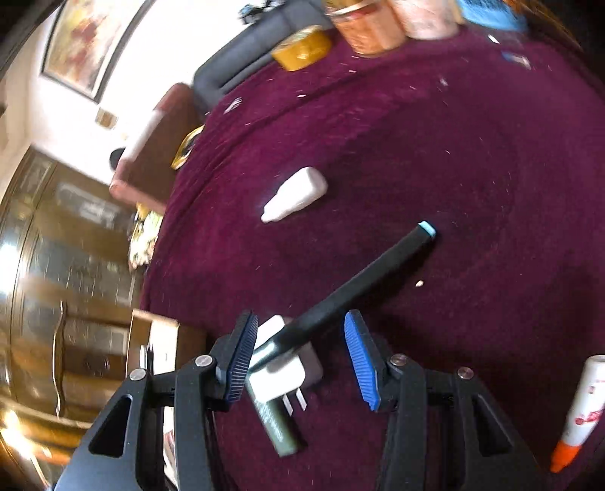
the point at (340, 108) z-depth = 21.6 cm
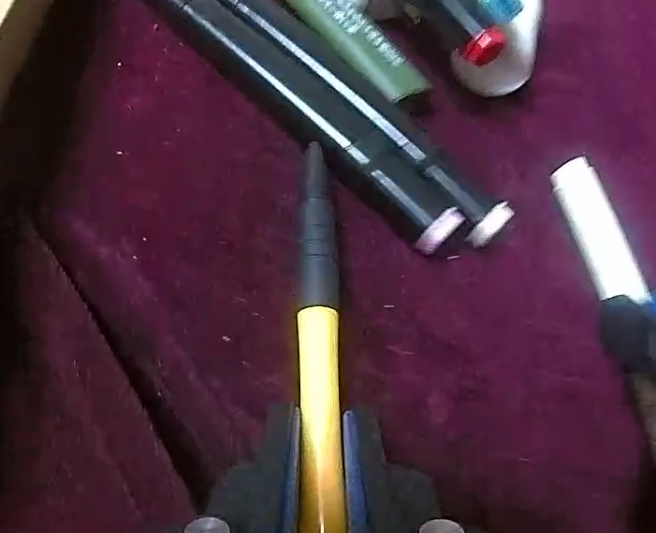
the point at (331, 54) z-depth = 17.4 cm
